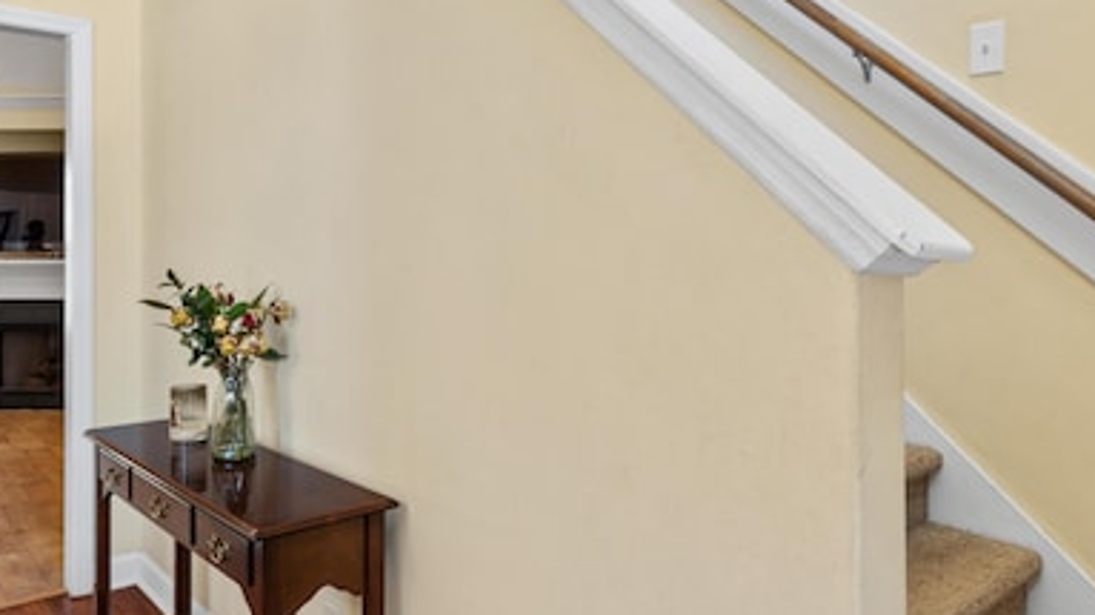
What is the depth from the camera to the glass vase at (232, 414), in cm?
208.4
